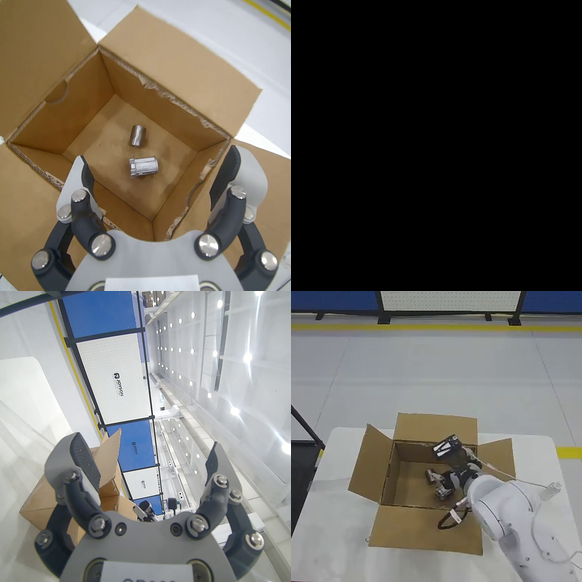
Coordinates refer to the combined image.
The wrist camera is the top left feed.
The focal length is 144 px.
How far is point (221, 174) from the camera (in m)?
0.093
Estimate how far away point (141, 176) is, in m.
0.369
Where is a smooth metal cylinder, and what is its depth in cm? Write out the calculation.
Location: (137, 136)
Edge pixels: (136, 147), (140, 125)
Span in pixels = sqrt((140 - 136)**2 + (147 - 125)**2) = 22 px
Actual span ~ 5.7 cm
Distance = focal length * actual span / span in pixels = 144 * 5.7 / 22 = 37.3 cm
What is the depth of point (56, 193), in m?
0.201
